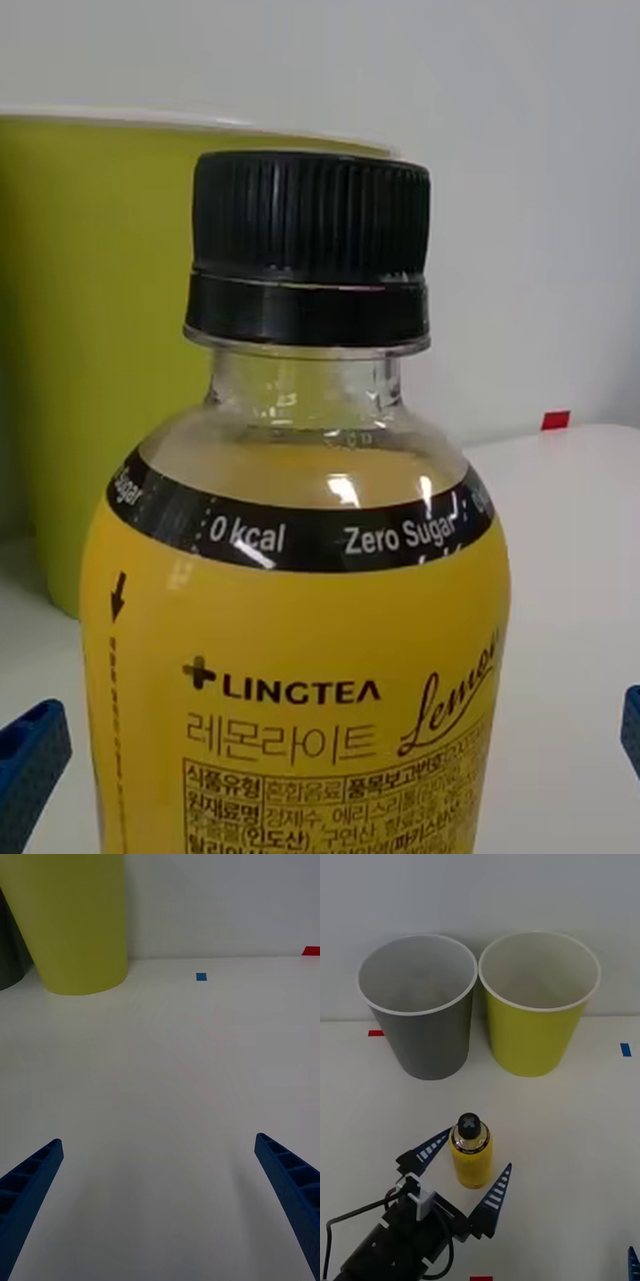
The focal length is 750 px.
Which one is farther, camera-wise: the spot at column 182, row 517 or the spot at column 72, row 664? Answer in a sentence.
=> The spot at column 72, row 664 is deeper.
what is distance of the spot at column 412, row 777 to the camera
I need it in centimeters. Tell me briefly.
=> About 9.3 centimeters from the camera.
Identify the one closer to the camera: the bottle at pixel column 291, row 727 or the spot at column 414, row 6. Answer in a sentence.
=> The bottle at pixel column 291, row 727 sits closer.
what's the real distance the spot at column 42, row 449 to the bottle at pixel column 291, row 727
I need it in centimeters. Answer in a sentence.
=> I get 29.8 centimeters.
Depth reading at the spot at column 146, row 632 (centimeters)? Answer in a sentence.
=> Its depth is about 8.9 centimeters.
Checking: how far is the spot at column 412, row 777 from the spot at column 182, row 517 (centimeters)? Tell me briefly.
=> Best guess: 4.4 centimeters.
